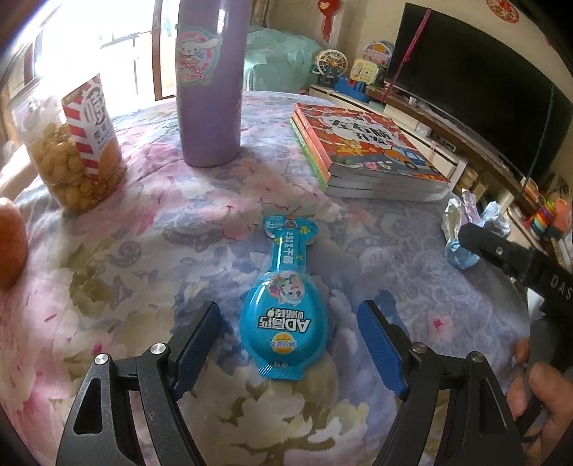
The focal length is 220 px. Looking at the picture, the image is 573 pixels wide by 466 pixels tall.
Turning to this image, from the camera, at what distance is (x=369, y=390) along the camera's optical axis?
0.097m

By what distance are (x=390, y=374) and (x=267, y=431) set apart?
0.214 ft

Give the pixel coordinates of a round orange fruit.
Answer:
[11, 244]

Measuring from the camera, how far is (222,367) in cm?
9.9

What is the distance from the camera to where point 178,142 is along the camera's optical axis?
23.3cm

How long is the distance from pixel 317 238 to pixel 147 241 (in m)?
0.125

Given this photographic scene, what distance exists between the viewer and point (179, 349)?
69mm

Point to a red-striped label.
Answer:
(94,130)

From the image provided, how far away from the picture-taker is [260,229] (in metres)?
0.162

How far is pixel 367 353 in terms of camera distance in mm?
112

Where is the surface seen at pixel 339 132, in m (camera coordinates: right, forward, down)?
(0.058, 0.227, -0.120)

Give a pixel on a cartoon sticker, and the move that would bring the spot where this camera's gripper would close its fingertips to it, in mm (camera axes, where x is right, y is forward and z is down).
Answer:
(197,57), offset (-68, -11, -175)

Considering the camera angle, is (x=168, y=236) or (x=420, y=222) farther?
(x=420, y=222)

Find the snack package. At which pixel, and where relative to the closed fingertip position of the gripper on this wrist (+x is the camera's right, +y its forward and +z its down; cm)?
(284, 315), offset (-0.1, -2.2, 0.3)

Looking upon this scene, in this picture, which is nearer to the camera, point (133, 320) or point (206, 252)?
point (133, 320)

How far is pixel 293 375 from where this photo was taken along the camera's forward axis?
0.315 ft

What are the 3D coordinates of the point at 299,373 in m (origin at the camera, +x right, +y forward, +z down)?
(0.006, 0.098, 0.066)

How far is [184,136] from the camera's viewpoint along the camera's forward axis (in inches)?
7.11

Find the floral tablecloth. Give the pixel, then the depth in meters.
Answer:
(143, 258), 0.133 meters

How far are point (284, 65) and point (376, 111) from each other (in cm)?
63.2

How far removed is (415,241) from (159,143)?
302 millimetres

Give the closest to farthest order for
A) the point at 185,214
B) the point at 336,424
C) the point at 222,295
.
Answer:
the point at 336,424, the point at 222,295, the point at 185,214
